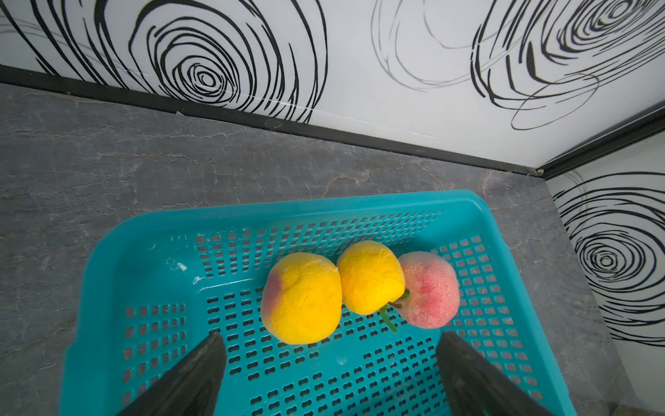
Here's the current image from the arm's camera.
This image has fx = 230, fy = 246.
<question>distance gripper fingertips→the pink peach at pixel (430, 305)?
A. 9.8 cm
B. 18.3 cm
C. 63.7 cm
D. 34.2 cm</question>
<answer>B</answer>
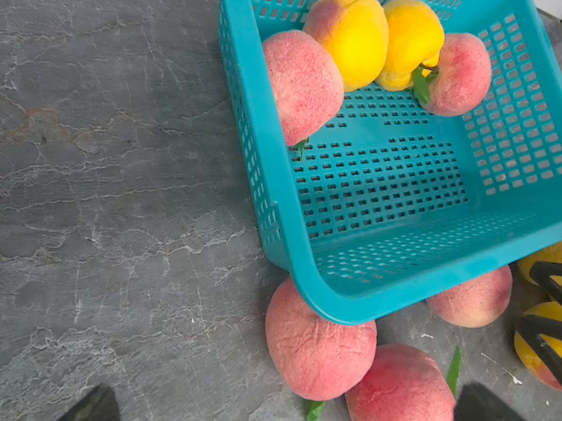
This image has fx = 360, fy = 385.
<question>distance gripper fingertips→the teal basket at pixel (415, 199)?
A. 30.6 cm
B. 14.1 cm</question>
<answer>A</answer>
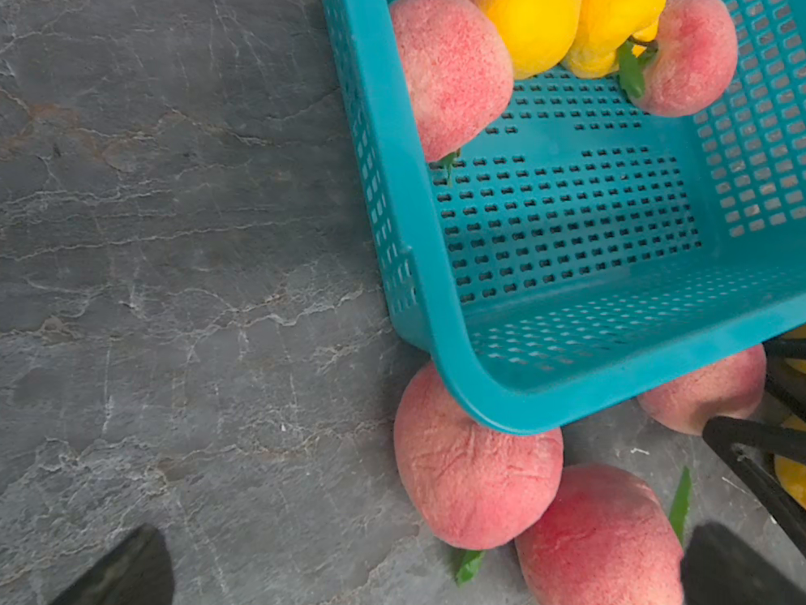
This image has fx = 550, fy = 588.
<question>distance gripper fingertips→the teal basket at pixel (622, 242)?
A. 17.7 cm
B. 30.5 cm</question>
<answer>B</answer>
